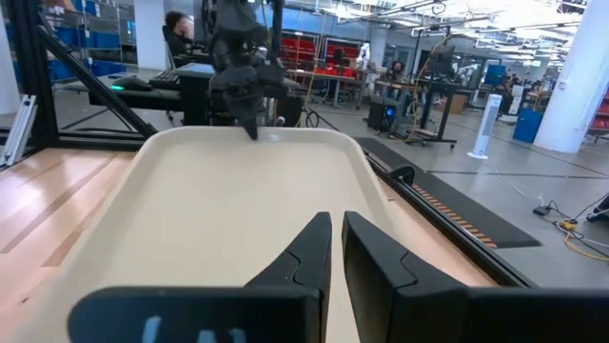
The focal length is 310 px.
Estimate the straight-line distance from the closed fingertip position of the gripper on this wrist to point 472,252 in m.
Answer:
0.41

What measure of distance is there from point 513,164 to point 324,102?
2.90 meters

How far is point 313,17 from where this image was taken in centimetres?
478.4

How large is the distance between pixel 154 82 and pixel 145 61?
12.857 ft

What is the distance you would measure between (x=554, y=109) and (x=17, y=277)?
5.65 meters

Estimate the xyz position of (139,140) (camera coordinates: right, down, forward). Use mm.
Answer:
(-365, -74, 680)

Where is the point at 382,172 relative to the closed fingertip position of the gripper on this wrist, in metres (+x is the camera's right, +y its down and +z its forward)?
(0.165, -0.021, 0.612)

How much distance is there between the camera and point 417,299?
5.5 centimetres

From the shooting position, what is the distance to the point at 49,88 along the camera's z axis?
611 mm

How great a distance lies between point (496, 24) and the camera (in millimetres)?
4784

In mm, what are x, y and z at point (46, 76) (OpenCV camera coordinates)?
(-508, -191, 604)

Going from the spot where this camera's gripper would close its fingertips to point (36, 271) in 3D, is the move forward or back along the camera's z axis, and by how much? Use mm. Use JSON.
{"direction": "forward", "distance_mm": 215}

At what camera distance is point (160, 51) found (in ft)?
14.39

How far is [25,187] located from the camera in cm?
48.3

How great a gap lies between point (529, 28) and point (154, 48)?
18.396 ft

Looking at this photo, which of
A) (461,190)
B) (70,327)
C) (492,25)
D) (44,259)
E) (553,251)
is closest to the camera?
(70,327)

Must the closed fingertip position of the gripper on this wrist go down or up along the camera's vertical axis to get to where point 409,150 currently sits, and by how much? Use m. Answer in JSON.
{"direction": "up", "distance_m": 0.326}

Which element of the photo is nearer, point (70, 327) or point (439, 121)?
point (70, 327)

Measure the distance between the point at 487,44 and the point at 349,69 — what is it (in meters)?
2.23

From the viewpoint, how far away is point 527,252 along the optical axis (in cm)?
197.3

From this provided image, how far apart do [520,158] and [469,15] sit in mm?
2356

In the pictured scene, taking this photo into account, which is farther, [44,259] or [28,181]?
[28,181]

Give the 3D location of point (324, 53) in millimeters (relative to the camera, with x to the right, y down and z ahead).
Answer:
(297, -1871, 4849)

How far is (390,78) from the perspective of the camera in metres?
4.74

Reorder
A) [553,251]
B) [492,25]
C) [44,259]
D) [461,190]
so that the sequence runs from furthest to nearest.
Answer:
[492,25] → [461,190] → [553,251] → [44,259]

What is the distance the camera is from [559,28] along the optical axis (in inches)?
185.00

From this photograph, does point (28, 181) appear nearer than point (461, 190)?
Yes
